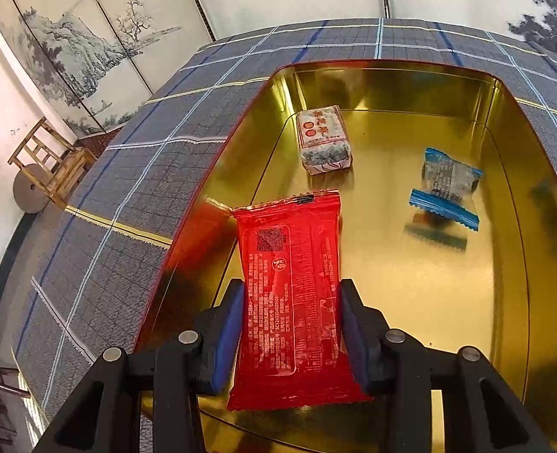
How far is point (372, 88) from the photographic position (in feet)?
0.575

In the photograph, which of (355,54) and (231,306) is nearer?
(231,306)

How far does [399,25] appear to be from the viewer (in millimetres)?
316

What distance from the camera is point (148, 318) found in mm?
95

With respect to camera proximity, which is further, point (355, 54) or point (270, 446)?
point (355, 54)

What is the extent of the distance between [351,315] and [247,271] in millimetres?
60

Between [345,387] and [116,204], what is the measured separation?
0.254m

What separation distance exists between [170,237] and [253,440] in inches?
5.72

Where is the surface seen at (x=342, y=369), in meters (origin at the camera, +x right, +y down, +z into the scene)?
(0.026, 0.060, 0.097)

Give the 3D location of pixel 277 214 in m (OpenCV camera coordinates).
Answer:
(-0.001, -0.007, 0.146)

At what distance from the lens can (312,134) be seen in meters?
0.162

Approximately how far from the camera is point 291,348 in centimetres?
10.7

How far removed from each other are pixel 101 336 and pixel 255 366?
134 mm

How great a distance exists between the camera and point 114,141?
32.8cm

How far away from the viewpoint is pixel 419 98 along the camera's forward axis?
0.549ft

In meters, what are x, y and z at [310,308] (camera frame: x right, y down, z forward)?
(0.014, 0.037, 0.114)

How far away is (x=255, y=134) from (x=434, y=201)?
0.116 meters

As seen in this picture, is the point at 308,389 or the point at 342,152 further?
the point at 342,152

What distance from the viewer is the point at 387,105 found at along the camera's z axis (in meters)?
0.185

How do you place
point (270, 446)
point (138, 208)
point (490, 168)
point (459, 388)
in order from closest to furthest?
point (459, 388), point (270, 446), point (490, 168), point (138, 208)

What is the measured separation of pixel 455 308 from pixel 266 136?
0.161 meters

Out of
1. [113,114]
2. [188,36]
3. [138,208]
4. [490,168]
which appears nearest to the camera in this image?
[490,168]

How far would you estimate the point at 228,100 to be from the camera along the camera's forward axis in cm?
27.5
